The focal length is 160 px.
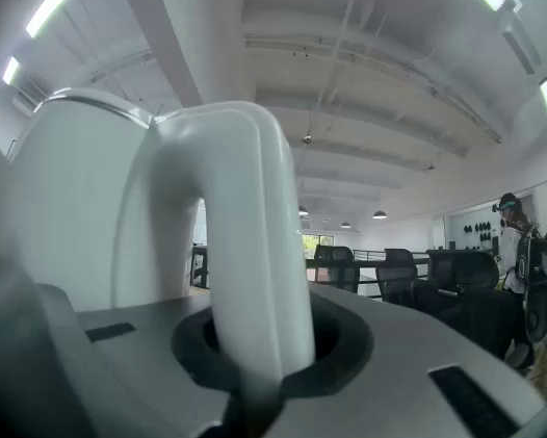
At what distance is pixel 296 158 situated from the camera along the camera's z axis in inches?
180.13

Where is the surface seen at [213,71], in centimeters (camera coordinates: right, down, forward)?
(-55.3, -128.3, 98.8)

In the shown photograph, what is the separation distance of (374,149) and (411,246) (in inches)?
148.79

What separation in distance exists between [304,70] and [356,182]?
162.89 inches

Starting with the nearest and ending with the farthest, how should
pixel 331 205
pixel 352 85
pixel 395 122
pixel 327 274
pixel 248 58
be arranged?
pixel 327 274
pixel 248 58
pixel 352 85
pixel 395 122
pixel 331 205

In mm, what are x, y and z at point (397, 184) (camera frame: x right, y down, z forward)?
(4842, -1237, 4982)

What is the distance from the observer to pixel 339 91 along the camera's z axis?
81.46 inches

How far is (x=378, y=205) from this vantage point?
5807 millimetres

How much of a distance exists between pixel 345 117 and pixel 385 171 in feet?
10.465

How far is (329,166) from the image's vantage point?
484.1 cm

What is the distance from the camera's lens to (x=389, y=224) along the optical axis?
5.448 m

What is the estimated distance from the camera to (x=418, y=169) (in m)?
3.684

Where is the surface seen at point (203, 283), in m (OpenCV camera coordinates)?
(-0.716, 0.668, 1.504)

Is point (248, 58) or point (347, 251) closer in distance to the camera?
point (347, 251)

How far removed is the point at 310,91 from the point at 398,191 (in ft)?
17.631

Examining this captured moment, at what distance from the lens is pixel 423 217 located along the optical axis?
4.149 meters

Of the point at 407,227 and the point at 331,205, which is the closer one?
the point at 407,227

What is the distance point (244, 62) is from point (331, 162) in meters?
3.823

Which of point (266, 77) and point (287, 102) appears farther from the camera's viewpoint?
point (287, 102)

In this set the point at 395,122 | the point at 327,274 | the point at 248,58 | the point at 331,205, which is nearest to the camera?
the point at 327,274

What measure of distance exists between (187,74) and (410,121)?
12.863 feet

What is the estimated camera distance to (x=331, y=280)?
51.38 inches

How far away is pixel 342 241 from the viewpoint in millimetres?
6473
